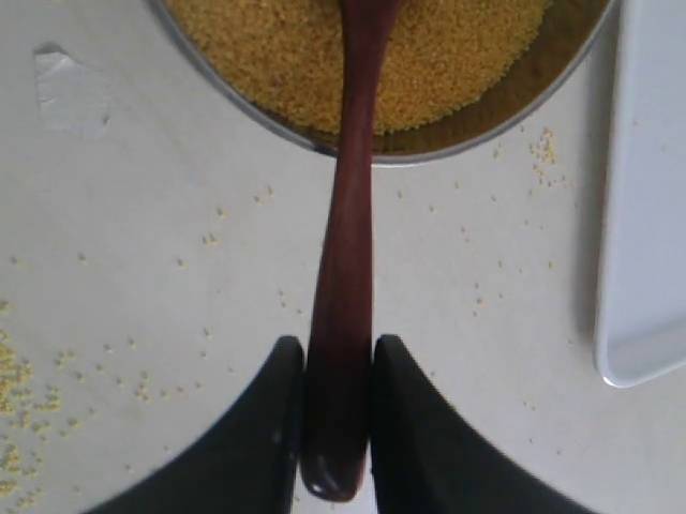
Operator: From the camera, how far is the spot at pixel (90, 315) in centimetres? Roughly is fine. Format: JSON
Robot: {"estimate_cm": 19}
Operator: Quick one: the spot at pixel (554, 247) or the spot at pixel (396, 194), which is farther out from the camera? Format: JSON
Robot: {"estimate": "spot at pixel (554, 247)"}
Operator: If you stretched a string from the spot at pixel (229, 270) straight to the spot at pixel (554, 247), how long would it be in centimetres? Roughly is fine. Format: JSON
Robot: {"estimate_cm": 16}
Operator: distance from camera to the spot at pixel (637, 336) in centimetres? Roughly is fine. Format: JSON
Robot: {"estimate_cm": 30}
